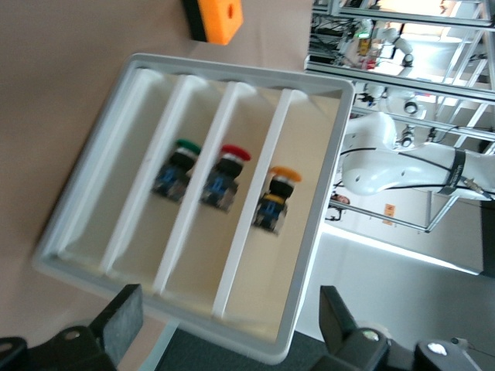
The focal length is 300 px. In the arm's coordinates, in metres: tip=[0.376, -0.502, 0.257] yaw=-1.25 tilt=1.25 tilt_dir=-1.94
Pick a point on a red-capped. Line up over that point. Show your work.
Red-capped: pixel (229, 148)
Going straight down, the gripper lands: left of the picture
Offset right in the picture ≈ 0.198 m
Offset up in the picture ≈ -0.051 m
Picture right, in the arm's axes = (cos(yaw), sin(yaw)) = (cos(-1.25), sin(-1.25)) = (0.315, -0.949)
Picture up, in the arm's axes = (-sin(yaw), cos(yaw)) = (0.949, 0.315)
Move = offset right × picture right + offset up × picture up = 0.198 × (0.315, -0.949) + (-0.051) × (0.949, 0.315) = (0.014, -0.204) m
Goal = tip + move = (0.376, -0.502) + (0.014, -0.204) = (0.390, -0.706) m
Distance to move = √(0.014² + (-0.204)²) = 0.204 m
Lined up already (within 0.02 m)? 0.204 ≥ 0.02, so no
